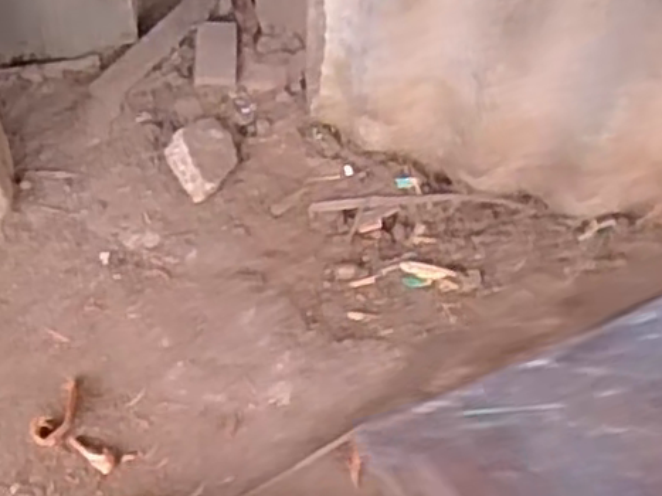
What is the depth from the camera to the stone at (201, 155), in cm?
68.8
